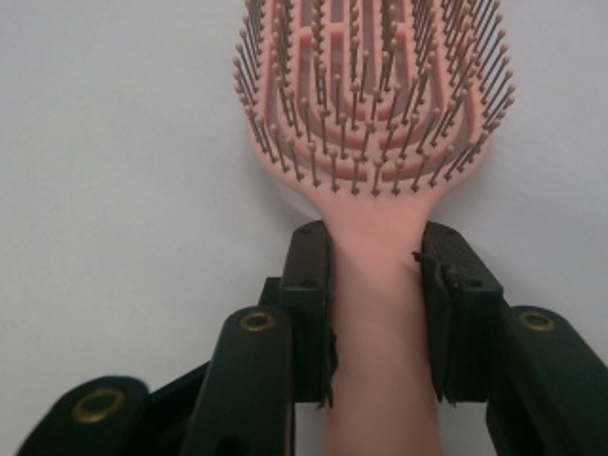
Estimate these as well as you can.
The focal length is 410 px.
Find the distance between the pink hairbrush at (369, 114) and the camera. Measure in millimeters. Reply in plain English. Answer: Around 91 mm.
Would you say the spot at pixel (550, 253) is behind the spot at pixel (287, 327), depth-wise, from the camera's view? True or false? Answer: True.
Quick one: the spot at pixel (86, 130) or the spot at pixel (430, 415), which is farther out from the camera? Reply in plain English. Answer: The spot at pixel (86, 130), I'd say.
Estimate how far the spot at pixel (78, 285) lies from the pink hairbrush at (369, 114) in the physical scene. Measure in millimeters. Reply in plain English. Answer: Roughly 92 mm in a straight line.
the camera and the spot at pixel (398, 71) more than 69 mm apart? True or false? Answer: True.
